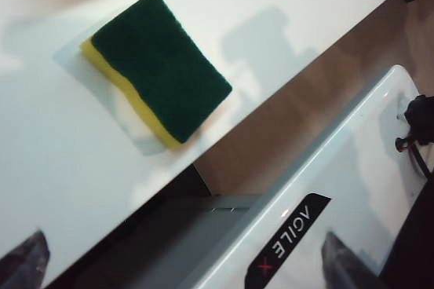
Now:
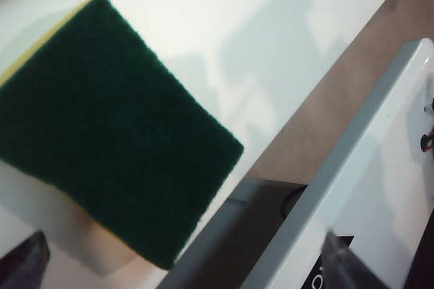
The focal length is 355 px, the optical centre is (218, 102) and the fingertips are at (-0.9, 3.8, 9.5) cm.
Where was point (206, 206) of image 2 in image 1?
[207, 116]
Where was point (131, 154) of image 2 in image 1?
[165, 74]
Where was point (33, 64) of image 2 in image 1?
[121, 16]
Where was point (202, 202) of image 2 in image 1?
[204, 111]
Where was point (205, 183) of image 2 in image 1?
[206, 101]
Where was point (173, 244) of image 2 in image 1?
[186, 129]
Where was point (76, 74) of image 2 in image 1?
[140, 26]
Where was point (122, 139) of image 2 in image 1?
[161, 65]
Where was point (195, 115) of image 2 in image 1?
[202, 61]
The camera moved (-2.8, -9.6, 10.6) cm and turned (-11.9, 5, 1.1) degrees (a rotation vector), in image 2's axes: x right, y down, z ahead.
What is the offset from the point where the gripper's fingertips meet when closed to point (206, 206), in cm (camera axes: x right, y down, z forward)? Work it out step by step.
Match in image 1: (207, 116)
Lens distortion: small
Corrected for the turn = (207, 116) rotated by (11.9, -5, -1.1) degrees = (175, 42)
Shift in y = 42 - 206 = -164 px
Pixels from centre = 42 - 102 = -60 px
Depth = (focal length × move down - pixels from centre × move ahead) / shift = (355 × (-9.6) - (-60) × 10.6) / (-164) = (-3408 - (-636)) / (-164) = -2772 / (-164) = 16.9 cm
Right of the camera = (x - centre x) × depth / focal length = (206 - 218) × 16.9 / 355 = -0.6 cm
Down from the camera = (y - centre y) × depth / focal length = (206 - 102) × 16.9 / 355 = 5.0 cm
Offset = (right, down, depth) - fingertips = (-0.6, 5.0, 16.9) - (-0.9, 3.8, 9.5) = (0.3, 1.2, 7.4) cm
Between the fingers? no
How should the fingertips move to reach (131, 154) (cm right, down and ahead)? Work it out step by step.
Match in image 1: (165, 74)
Lens distortion: small
Corrected for the turn = (165, 74) rotated by (11.9, -5, -1.1) degrees = (129, -2)
Shift in y = -2 - 154 = -156 px
Pixels from centre = -2 - 102 = -104 px
Depth = (focal length × move down - pixels from centre × move ahead) / shift = (355 × (-9.6) - (-104) × 10.6) / (-156) = (-3408 - (-1102.4)) / (-156) = -2305.6 / (-156) = 14.8 cm
Right of the camera = (x - centre x) × depth / focal length = (131 - 218) × 14.8 / 355 = -3.6 cm
Down from the camera = (y - centre y) × depth / focal length = (154 - 102) × 14.8 / 355 = 2.2 cm
Offset = (right, down, depth) - fingertips = (-3.6, 2.2, 14.8) - (-0.9, 3.8, 9.5) = (-2.7, -1.6, 5.3) cm
Between the fingers? no
